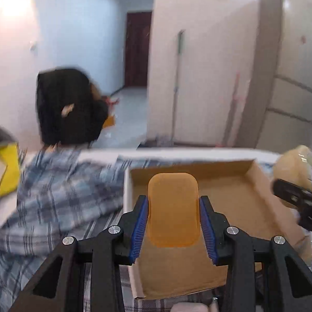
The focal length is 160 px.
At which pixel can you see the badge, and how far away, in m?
(296, 165), 0.114 m

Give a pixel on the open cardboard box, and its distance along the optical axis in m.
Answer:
(257,191), 0.252 m

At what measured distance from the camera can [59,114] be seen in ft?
3.552

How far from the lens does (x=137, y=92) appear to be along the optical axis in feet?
11.877

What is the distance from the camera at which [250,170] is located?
0.276 m

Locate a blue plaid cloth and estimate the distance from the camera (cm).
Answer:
[56,191], 23.6 cm

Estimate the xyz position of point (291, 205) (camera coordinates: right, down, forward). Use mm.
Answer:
(137, 52, 114)

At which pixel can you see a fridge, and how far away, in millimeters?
(298,74), 642 millimeters

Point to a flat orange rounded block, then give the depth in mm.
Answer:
(173,209), 114 mm

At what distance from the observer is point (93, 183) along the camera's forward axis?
0.834ft

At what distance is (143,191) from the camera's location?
25.2 centimetres

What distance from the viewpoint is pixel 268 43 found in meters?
0.755

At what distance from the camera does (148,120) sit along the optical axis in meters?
1.585

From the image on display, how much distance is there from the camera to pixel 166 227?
0.358 feet

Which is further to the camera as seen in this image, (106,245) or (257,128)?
(257,128)

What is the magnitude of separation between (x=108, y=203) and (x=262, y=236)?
24.6 cm

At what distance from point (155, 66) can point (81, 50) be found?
156.4cm

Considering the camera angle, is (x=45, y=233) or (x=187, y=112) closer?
(x=45, y=233)

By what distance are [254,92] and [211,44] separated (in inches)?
22.05

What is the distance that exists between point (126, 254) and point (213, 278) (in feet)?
0.506

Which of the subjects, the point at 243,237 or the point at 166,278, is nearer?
the point at 243,237

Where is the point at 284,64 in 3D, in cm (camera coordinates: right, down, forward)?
(80.9, -61.1, 65.1)
